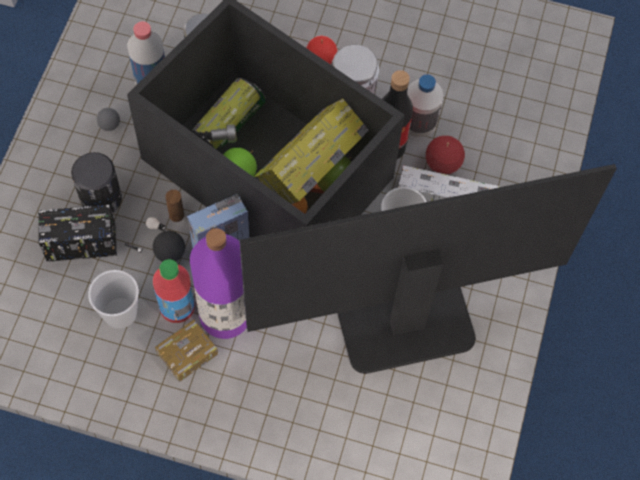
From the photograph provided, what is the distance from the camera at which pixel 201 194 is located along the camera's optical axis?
82.96 inches

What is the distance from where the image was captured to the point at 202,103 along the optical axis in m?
2.222

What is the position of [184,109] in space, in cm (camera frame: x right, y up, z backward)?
(-24.6, 23.7, -217.2)

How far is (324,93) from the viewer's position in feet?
6.820

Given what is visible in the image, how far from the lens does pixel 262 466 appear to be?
1.945 m

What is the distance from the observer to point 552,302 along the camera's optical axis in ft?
9.803

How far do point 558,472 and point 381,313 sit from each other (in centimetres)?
97.3

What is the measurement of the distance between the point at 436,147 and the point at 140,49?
21.80 inches

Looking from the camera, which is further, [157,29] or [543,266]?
[157,29]

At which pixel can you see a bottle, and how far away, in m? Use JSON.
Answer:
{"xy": [219, 284], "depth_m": 1.825}

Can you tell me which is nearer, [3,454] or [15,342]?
[15,342]

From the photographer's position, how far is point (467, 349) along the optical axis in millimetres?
2030

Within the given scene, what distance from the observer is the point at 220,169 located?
6.412 ft

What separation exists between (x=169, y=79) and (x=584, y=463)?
55.71 inches

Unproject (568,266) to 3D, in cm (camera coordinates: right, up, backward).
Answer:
(62.9, -6.7, -303.1)

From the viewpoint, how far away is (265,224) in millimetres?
2008

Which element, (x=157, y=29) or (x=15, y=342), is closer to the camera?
(x=15, y=342)

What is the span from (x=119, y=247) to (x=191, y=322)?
20.4 centimetres
